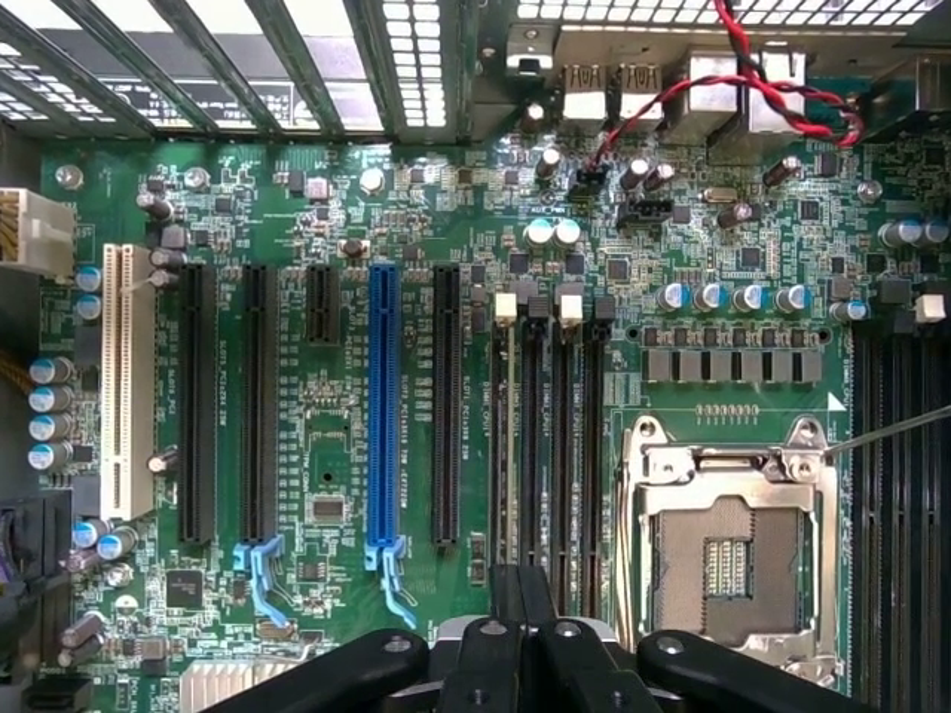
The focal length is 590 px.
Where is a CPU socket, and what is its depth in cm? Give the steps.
Pixel: (731, 557)
Endpoints: (619, 549), (837, 551)
Apparent span = sqrt((837 - 619)^2 + (551 - 549)^2) = 218 px
True span ≈ 7.6 cm
Distance from the camera = focal length * true span / apparent span = 590 * 7.6 / 218 = 20.6 cm
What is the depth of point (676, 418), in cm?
20.0
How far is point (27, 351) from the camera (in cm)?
19.0
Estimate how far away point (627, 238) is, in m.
0.20
